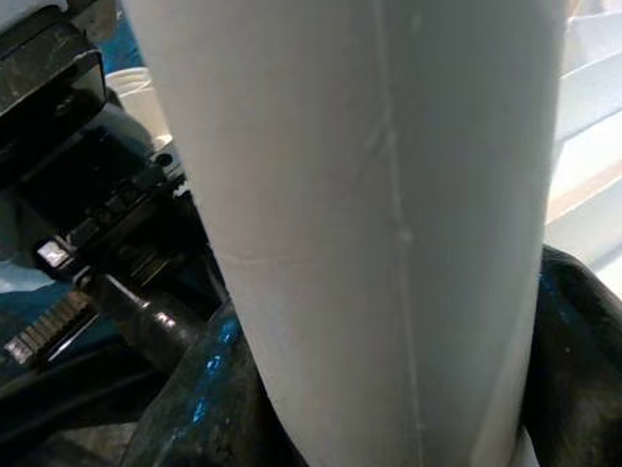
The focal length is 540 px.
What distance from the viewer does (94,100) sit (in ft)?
0.46

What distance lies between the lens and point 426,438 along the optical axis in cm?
6.2

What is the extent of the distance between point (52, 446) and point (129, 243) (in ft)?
0.48

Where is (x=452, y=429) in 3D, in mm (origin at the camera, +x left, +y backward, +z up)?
(-17, -63, -23)

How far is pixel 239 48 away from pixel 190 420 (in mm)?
41

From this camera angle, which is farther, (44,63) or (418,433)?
(44,63)

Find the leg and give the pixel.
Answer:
(381, 174)

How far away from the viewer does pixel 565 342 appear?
61mm

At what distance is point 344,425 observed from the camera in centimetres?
6.3

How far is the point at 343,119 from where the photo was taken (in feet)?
0.20

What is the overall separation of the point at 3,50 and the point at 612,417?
0.412 ft

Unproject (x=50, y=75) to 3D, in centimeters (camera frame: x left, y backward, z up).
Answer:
(5.6, -11.7, 3.4)

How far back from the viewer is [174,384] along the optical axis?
0.205 ft

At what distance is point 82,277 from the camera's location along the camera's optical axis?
0.511ft

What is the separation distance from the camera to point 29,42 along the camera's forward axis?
0.12 metres

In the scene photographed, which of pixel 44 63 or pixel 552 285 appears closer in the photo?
pixel 552 285
